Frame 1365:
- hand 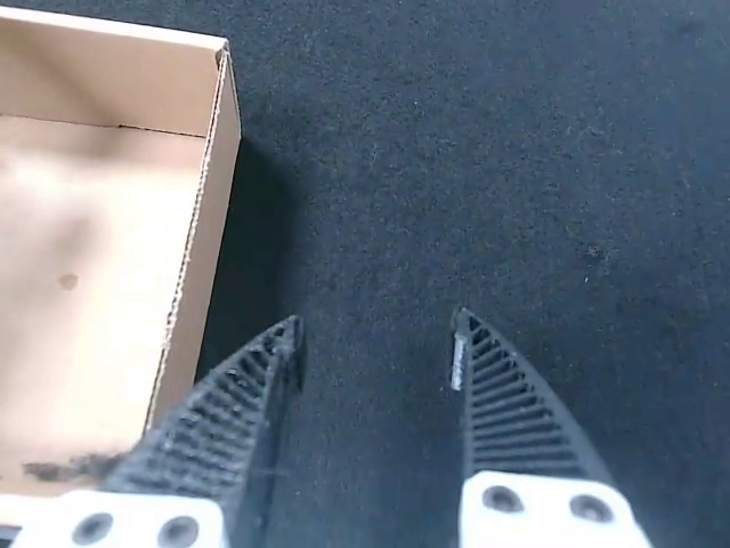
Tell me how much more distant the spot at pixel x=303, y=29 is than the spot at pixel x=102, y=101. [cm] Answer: 4.9 cm.
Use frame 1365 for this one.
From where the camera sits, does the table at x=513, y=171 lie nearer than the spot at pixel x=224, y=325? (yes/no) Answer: No.
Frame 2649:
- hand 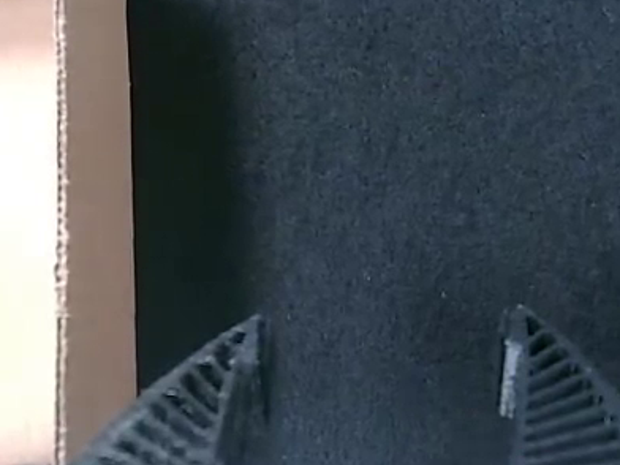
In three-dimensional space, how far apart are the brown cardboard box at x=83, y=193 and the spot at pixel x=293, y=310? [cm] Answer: 5.7 cm.
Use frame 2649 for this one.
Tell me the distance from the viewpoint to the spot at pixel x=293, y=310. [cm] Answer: 17.8 cm.
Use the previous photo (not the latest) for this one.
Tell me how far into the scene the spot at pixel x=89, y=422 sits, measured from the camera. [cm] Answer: 17.3 cm.
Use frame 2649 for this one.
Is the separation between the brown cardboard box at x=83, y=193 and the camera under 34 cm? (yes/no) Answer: Yes.
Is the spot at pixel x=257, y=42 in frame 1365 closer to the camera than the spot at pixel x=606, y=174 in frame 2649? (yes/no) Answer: No.
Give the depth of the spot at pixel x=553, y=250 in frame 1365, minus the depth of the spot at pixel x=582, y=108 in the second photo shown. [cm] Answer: 2.8 cm.
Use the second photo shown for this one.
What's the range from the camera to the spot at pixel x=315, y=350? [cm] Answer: 17.5 cm.
